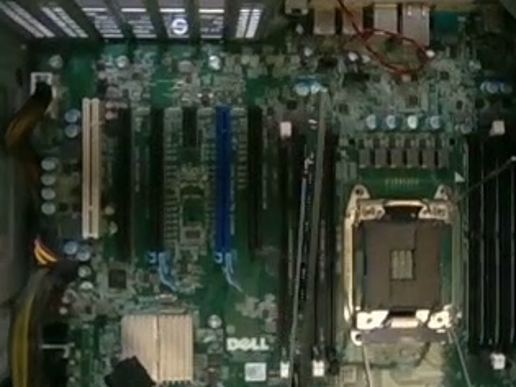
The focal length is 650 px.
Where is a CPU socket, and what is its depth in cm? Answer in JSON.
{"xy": [397, 238], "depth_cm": 41.8}
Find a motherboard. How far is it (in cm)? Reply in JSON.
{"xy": [192, 156], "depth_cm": 41.4}
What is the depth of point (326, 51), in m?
0.42
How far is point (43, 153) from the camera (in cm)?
40.8
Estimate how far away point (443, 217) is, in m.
0.42
